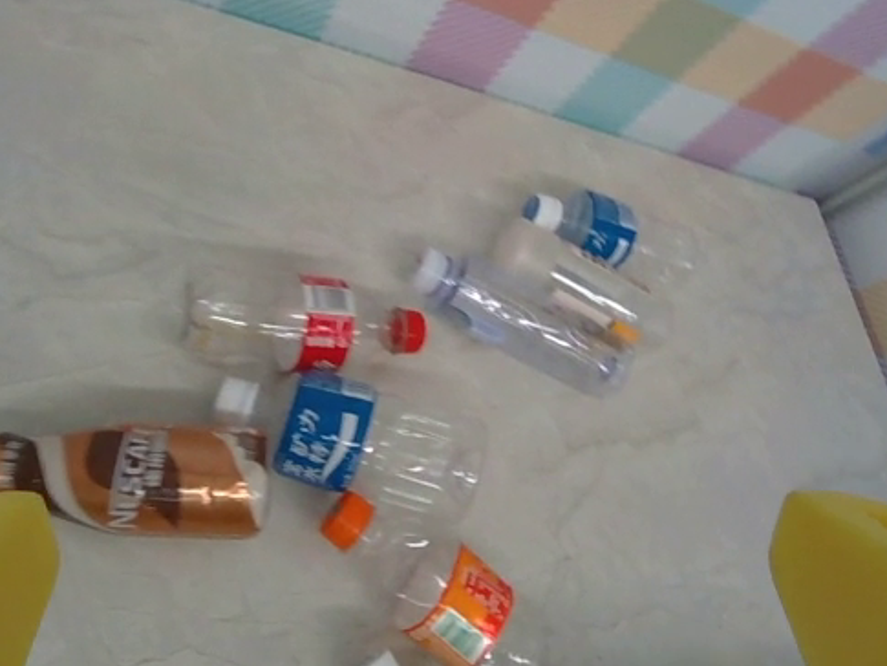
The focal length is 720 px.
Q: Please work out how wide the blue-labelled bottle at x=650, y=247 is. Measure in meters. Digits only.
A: 0.055
